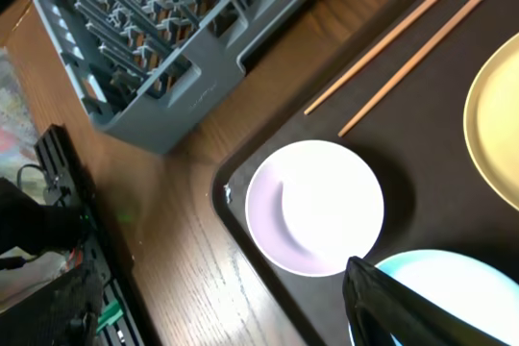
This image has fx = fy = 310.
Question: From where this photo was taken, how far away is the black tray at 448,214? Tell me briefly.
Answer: Along the camera's viewing axis, the black tray at 448,214 is 26 cm out.

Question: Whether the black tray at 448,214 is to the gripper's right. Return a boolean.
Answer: true

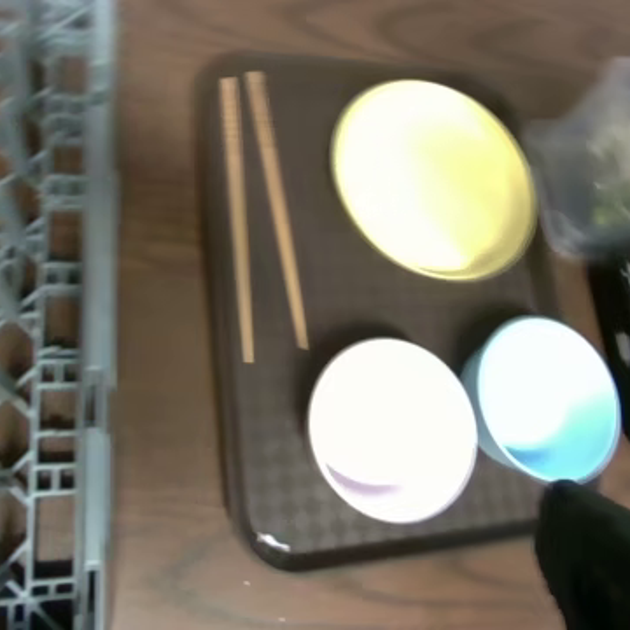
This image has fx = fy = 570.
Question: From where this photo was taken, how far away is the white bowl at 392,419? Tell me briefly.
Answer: Along the camera's viewing axis, the white bowl at 392,419 is 43 cm out.

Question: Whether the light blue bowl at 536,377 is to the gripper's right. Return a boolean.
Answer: true

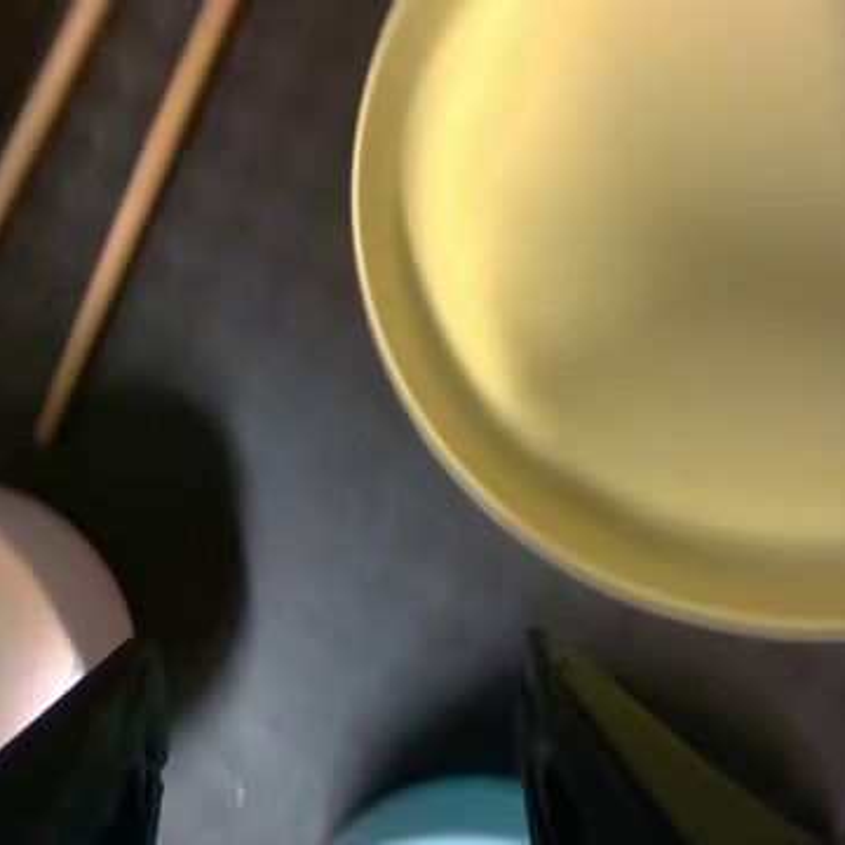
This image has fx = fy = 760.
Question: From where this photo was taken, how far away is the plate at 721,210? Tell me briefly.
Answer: Along the camera's viewing axis, the plate at 721,210 is 17 cm out.

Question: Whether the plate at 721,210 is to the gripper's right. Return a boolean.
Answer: true

